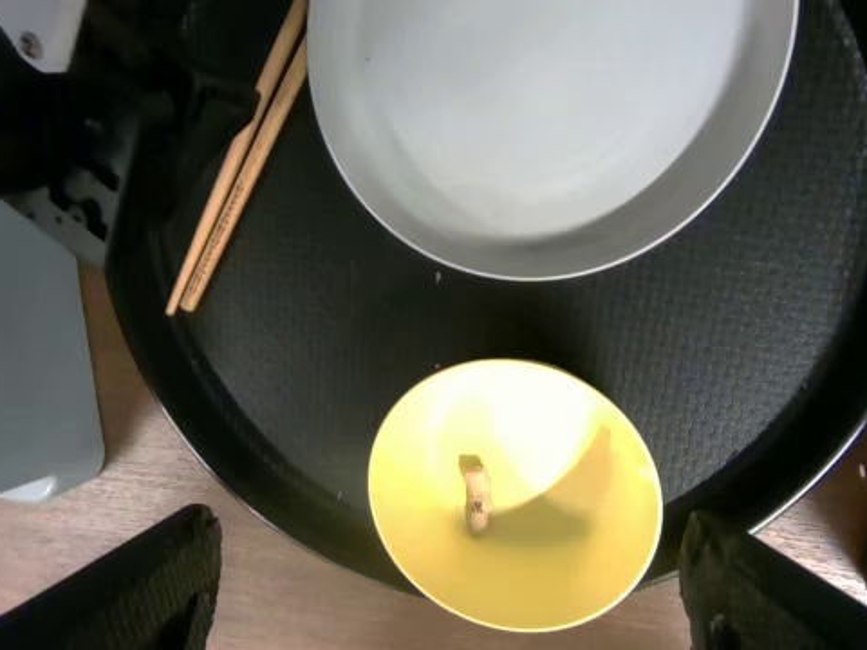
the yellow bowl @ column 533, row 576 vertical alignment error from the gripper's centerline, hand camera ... Down: 13.8 centimetres.
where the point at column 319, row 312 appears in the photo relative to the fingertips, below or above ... Above.
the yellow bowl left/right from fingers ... Right: 3.8 centimetres.
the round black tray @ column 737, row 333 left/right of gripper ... Right.
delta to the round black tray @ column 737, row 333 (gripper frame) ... Right: 12.3 centimetres, then down: 3.6 centimetres, then forward: 15.4 centimetres.
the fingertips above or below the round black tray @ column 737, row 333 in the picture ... Below.
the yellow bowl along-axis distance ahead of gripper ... 11.7 centimetres.
